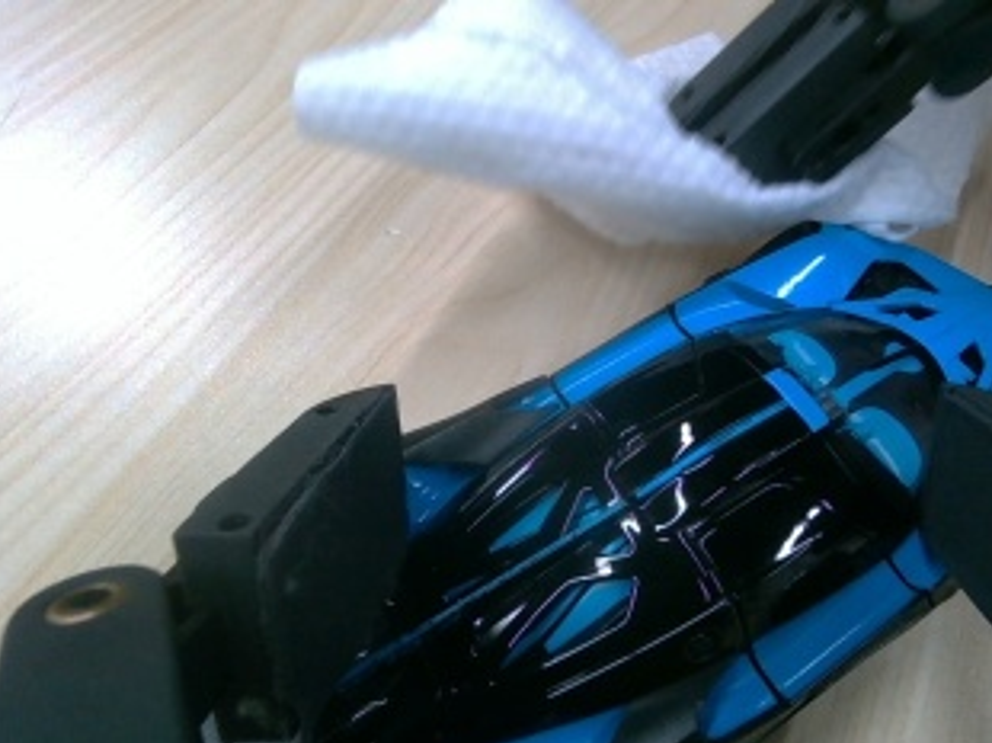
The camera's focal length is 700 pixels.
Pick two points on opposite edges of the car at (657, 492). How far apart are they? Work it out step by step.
Actual size ≈ 5.9 cm
Opposite edges: (586, 358), (779, 719)
Size in the image = √((779 - 586)² + (719 - 358)²) = 409 px
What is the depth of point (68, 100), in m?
0.203
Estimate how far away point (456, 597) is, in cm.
8.5
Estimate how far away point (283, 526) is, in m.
0.060
